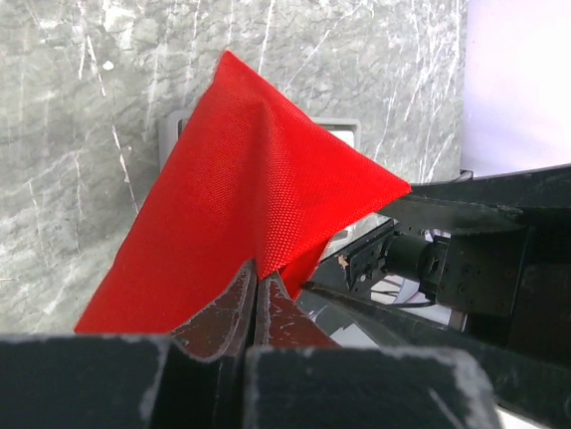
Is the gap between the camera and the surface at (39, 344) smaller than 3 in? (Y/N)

Y

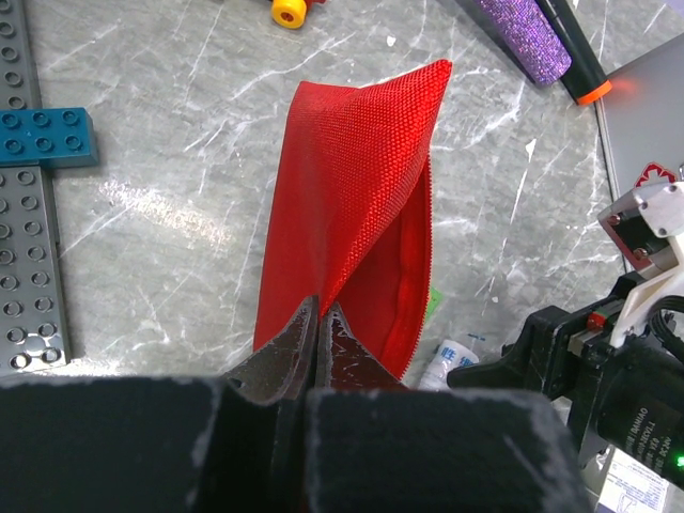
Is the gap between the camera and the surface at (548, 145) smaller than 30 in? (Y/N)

Y

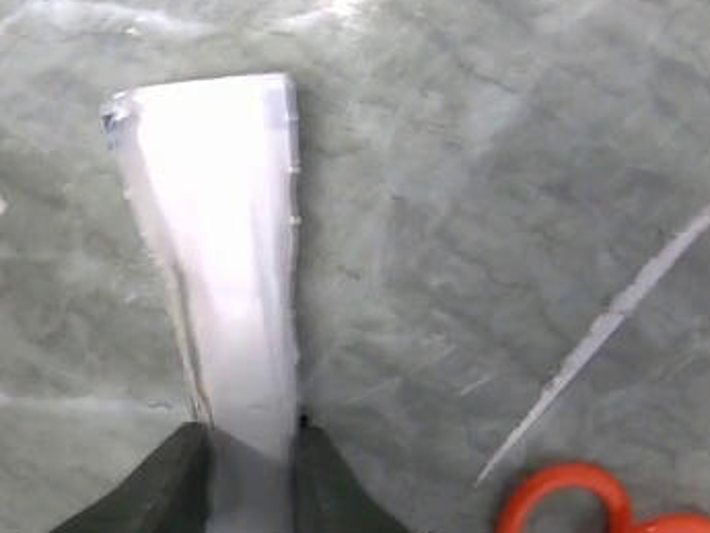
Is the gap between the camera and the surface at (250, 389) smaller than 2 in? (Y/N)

N

